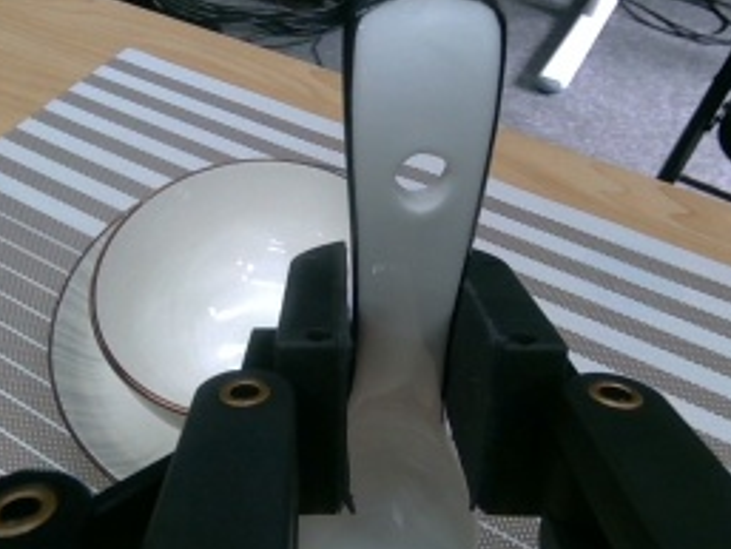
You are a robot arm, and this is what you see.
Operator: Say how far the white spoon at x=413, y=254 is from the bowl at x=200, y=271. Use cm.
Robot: My estimate is 18.5 centimetres.
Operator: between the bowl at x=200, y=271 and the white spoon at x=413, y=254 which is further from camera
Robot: The bowl is the more distant one.
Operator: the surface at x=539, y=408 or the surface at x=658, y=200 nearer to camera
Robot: It looks like the surface at x=539, y=408 is nearer.
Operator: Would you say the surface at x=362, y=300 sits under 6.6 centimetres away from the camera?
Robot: No
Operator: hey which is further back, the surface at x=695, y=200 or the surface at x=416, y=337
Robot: The surface at x=695, y=200 lies farther out.
